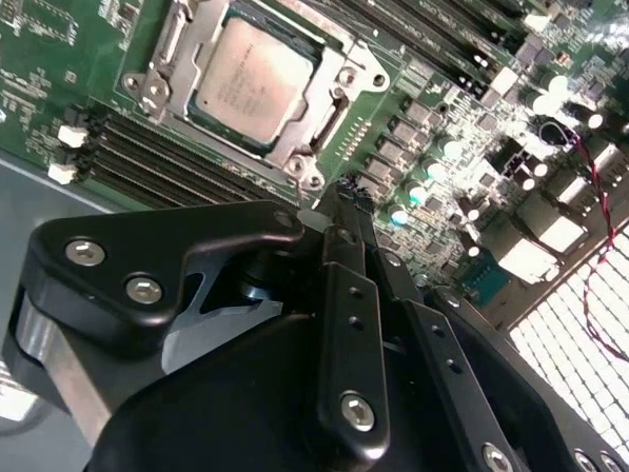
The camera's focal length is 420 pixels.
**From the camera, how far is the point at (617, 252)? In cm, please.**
The camera is 17.4cm from the point at (617, 252).

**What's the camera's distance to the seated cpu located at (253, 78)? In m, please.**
About 0.175m from the camera.

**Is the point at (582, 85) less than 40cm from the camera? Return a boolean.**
true

